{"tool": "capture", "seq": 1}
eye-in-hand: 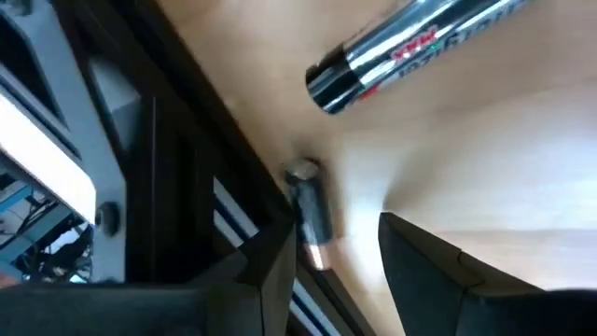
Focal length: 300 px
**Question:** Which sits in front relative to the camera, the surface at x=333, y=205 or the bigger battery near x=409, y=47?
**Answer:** the bigger battery near x=409, y=47

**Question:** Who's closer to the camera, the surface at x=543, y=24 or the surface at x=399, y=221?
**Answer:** the surface at x=543, y=24

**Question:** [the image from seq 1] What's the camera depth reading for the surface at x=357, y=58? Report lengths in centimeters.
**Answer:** about 7.1 centimeters

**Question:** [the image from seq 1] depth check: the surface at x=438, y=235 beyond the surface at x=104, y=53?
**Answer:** yep

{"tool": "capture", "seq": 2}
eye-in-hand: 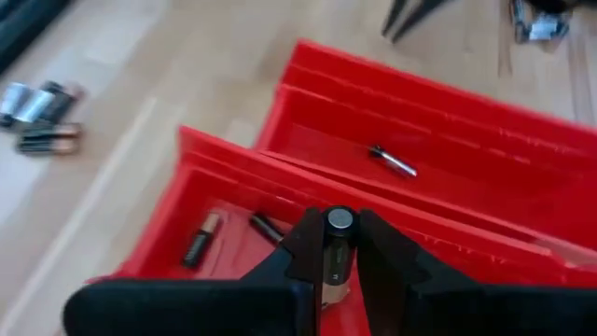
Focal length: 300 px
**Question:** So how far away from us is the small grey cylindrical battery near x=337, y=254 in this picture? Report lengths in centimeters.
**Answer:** about 10.2 centimeters

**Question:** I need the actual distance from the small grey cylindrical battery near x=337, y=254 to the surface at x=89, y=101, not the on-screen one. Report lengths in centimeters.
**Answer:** about 32.7 centimeters

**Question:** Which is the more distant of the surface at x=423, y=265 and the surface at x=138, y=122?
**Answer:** the surface at x=138, y=122

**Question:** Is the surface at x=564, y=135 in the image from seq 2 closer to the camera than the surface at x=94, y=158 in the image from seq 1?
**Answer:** nope

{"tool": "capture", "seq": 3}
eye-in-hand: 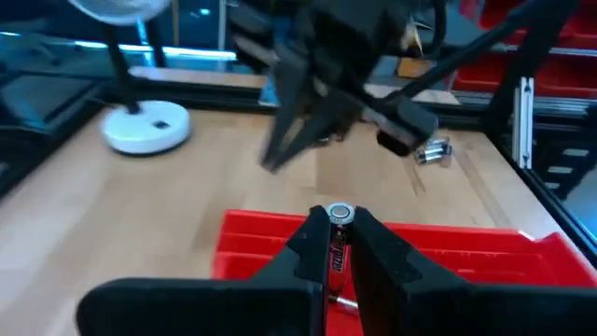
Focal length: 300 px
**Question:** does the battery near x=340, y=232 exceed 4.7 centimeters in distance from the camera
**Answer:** yep

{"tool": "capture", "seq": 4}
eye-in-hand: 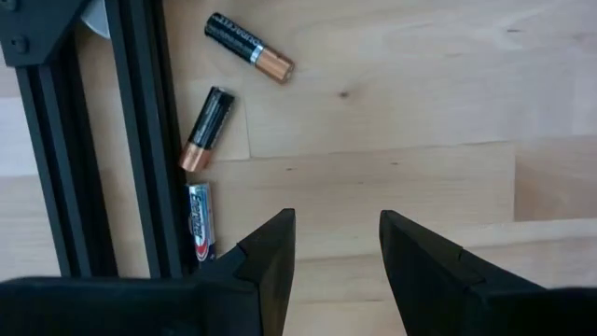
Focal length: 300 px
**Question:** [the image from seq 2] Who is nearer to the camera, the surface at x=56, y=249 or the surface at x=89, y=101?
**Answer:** the surface at x=56, y=249

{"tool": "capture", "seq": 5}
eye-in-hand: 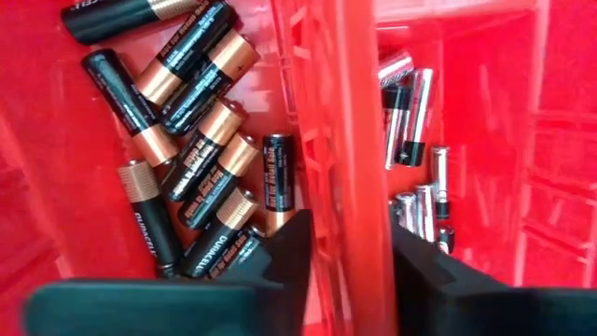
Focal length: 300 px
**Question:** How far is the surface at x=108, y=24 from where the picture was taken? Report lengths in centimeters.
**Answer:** about 12.4 centimeters

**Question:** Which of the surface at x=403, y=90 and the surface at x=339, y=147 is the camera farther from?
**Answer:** the surface at x=403, y=90

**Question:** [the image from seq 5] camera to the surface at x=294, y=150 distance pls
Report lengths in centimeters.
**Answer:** about 14.1 centimeters

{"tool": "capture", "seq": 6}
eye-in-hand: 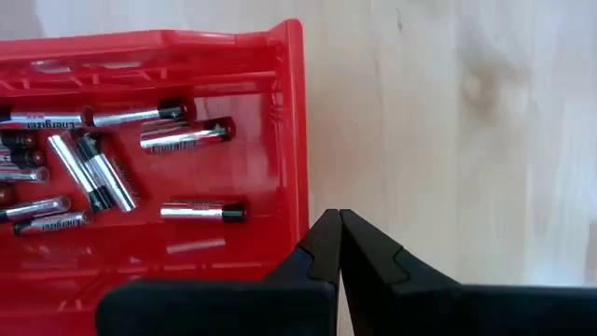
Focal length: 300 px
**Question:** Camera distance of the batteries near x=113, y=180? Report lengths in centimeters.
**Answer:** about 16.9 centimeters

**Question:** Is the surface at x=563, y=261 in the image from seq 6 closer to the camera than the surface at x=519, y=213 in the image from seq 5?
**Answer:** nope

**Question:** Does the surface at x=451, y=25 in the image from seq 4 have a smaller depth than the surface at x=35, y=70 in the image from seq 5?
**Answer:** nope

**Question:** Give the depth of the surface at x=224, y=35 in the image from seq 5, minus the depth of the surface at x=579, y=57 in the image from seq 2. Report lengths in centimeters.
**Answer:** -27.3 centimeters

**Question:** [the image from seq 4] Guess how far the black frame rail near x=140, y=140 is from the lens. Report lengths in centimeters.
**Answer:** about 16.0 centimeters

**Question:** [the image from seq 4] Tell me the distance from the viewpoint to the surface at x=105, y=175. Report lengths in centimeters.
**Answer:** about 18.0 centimeters

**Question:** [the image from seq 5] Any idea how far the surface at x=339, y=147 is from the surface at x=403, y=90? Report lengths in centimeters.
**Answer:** about 9.5 centimeters

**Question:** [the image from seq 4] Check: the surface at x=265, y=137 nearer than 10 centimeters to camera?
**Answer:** nope

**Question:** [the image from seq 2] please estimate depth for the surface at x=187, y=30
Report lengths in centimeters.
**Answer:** about 36.1 centimeters

